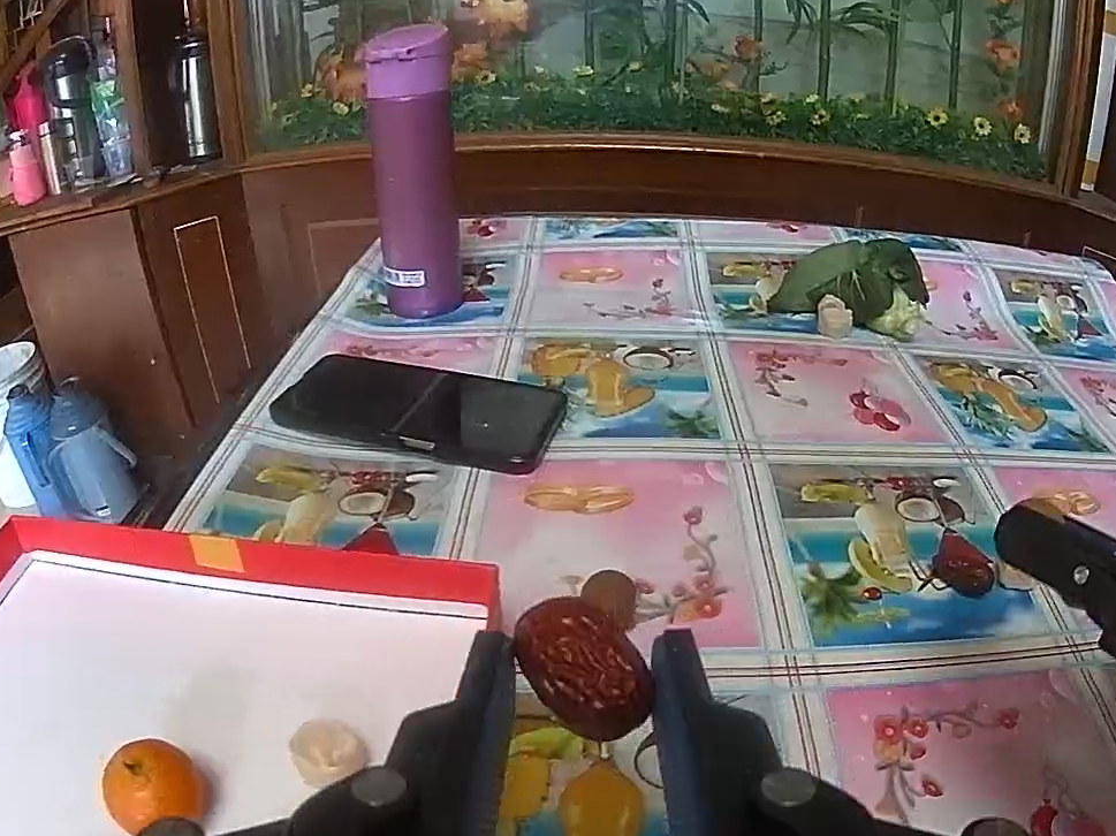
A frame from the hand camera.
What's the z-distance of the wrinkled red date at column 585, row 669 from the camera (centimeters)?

That's 11.6 cm.

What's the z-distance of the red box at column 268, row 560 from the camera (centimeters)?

That's 26.8 cm.

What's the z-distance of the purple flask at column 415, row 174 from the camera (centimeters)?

That's 47.2 cm.

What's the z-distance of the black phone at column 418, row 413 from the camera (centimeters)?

That's 39.5 cm.

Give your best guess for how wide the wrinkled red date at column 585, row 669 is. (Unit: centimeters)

1.9 cm, roughly.

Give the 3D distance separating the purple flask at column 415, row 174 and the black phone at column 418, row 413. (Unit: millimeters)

They're about 200 mm apart.

